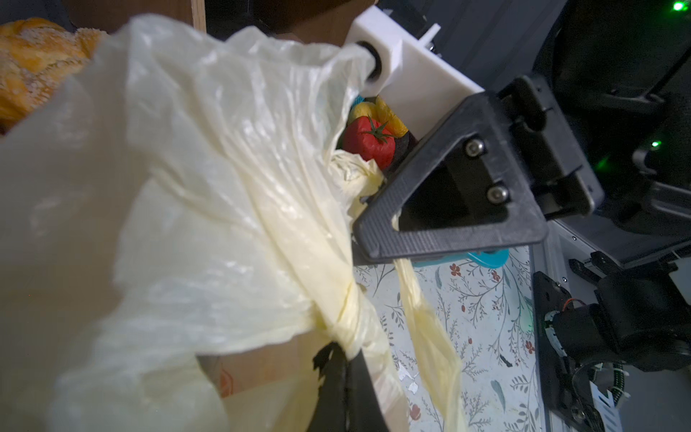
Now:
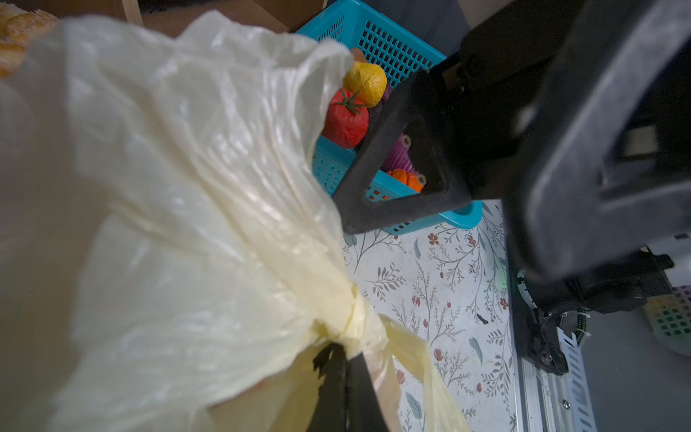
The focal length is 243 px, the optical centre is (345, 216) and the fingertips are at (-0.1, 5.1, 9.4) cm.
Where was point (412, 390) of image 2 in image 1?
[427, 428]
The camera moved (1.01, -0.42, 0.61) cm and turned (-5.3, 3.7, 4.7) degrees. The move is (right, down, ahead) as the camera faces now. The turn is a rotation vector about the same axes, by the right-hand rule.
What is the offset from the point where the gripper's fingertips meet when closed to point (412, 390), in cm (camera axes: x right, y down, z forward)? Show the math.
In image 1: (427, 428)
Lens distortion: small
Corrected for the turn = (427, 428) rotated by (5.3, -3.7, -4.7) degrees = (419, 382)
Shift in y = 382 − 390 = -8 px, too small to triangulate
Depth ≈ 24.7 cm
Right of the camera ≈ 6.8 cm
Down from the camera ≈ 16.6 cm
From the fingertips = (right, down, depth) − fingertips = (6.8, 16.6, 24.7) − (-0.1, 5.1, 9.4) = (6.9, 11.5, 15.3) cm
Between the fingers? no
